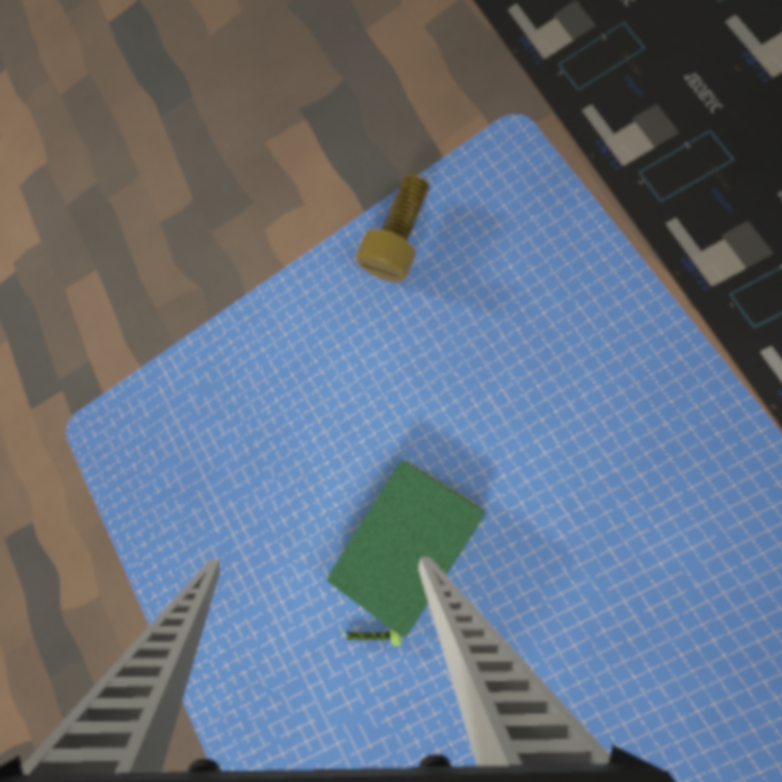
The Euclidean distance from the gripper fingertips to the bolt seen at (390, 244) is nine inches.
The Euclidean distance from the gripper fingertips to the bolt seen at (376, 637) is seven inches.
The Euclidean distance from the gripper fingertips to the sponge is six inches.
